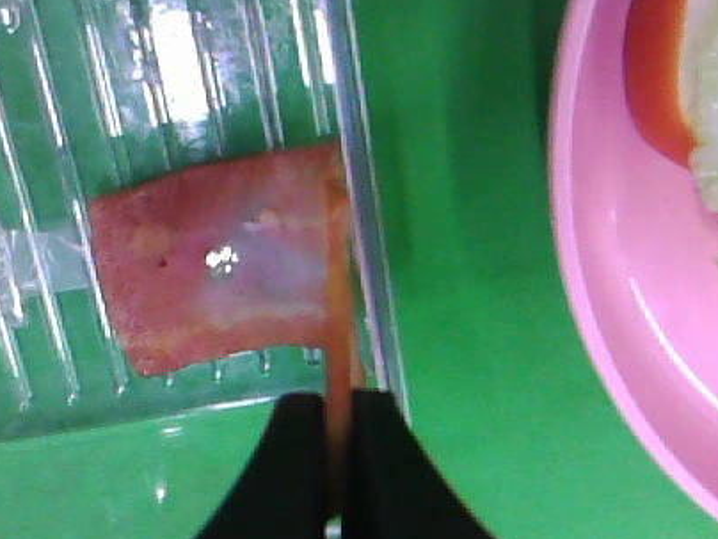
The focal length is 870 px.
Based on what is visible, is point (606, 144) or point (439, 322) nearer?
point (606, 144)

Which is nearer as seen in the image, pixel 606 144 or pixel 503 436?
pixel 606 144

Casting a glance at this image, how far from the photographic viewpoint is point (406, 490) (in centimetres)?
9.2

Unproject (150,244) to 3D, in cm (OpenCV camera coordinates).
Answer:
(-4.3, -0.5, 18.1)

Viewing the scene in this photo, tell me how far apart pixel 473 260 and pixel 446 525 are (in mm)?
112

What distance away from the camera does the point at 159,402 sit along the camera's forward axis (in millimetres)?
199

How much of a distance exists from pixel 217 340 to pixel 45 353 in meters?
0.039

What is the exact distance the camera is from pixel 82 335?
19.2 centimetres

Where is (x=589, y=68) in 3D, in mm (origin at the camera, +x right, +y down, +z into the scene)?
(42, -37, 160)

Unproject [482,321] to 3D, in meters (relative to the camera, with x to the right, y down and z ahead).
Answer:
(0.028, 0.011, 0.198)

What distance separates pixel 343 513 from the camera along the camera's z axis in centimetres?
10.9

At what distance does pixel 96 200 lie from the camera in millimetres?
179

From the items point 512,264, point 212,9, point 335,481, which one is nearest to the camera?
point 335,481

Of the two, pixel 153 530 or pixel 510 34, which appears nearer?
pixel 510 34

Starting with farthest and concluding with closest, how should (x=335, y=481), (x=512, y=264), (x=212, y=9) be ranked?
1. (x=512, y=264)
2. (x=212, y=9)
3. (x=335, y=481)

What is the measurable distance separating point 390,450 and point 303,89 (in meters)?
0.097

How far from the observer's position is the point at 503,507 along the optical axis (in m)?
0.214

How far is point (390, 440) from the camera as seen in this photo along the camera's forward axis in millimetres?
103

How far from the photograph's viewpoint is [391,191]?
18.6 centimetres

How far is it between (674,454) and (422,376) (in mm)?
55

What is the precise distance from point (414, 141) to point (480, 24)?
0.027 meters

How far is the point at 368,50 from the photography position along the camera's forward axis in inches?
6.92

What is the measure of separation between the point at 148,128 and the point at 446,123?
62 millimetres
